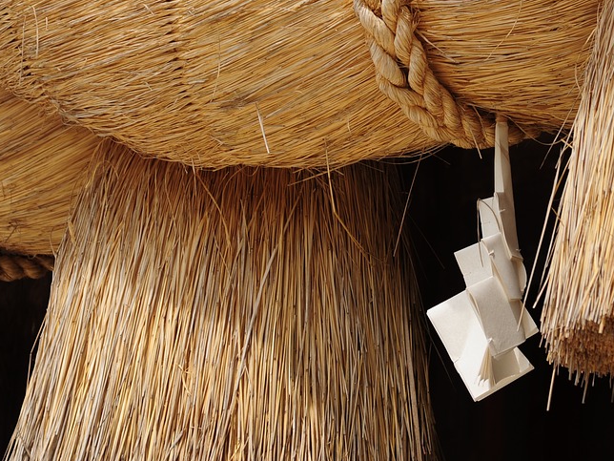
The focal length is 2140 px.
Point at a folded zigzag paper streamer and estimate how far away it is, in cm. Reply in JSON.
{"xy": [490, 293], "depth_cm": 421.1}
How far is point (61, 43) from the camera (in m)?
4.320
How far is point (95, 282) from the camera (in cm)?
456.0
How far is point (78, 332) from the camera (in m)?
4.530
